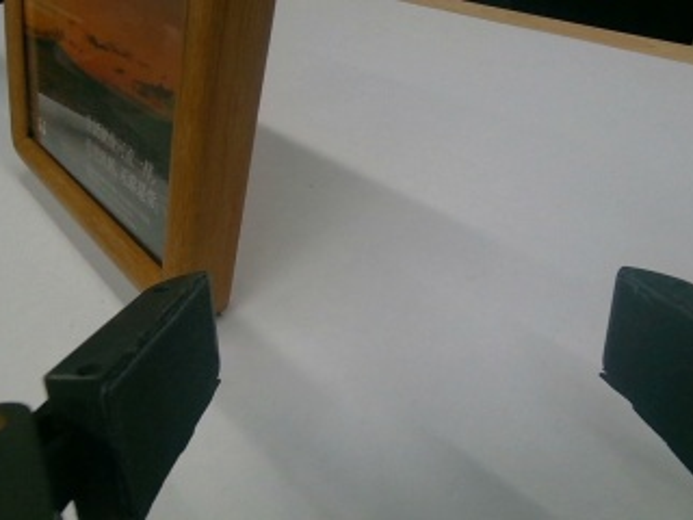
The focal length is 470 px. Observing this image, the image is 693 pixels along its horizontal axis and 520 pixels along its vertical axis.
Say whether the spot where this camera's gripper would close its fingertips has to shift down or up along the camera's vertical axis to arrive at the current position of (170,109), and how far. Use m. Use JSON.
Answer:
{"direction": "up", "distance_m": 0.053}

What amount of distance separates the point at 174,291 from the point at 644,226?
190 millimetres

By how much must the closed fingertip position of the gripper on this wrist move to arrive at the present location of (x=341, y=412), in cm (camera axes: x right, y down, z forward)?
(-1.6, 3.9, 2.9)

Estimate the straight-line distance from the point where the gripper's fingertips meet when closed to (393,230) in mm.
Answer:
89

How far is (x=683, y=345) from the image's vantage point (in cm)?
7.4

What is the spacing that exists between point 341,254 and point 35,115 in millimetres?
162

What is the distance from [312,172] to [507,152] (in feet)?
0.327

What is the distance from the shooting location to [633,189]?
0.687 ft

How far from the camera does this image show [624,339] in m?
0.088

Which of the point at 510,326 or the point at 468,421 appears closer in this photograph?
the point at 468,421

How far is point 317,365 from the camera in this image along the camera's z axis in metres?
0.153

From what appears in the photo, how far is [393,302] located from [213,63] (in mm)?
96

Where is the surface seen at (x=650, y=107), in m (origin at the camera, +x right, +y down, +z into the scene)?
(0.177, -0.089, 0.264)

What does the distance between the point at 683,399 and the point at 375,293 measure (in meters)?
0.109

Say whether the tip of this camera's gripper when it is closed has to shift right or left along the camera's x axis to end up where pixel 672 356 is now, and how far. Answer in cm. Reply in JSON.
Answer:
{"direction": "right", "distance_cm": 4.0}

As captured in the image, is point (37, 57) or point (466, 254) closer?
point (466, 254)

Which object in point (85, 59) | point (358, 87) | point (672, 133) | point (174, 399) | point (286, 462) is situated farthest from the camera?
point (358, 87)

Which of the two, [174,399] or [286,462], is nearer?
[174,399]

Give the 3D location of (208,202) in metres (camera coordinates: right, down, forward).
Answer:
(-0.041, -0.017, 0.141)

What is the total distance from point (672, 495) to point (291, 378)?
0.109 m

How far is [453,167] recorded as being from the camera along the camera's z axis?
0.753 ft

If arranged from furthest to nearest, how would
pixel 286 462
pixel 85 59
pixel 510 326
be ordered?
pixel 85 59 → pixel 510 326 → pixel 286 462

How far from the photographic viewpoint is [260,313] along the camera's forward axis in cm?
17.0

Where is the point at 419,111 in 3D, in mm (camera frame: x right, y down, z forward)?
(43, -87, 273)

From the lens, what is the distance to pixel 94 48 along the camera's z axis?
0.177 m

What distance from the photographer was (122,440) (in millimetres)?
63

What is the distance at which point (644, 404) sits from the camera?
8.3cm
